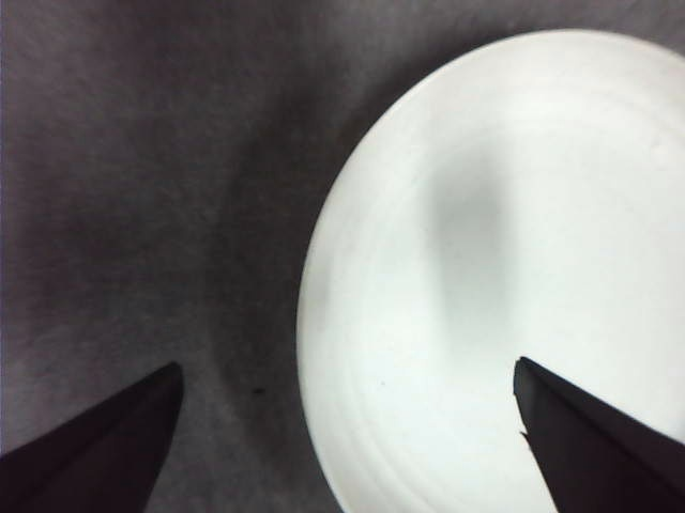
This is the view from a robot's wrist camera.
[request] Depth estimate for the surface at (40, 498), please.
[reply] 0.074 metres
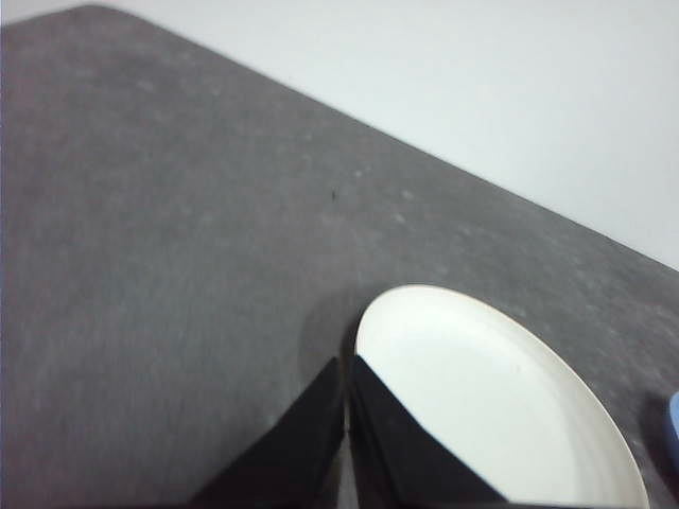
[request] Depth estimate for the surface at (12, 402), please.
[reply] 0.194 metres
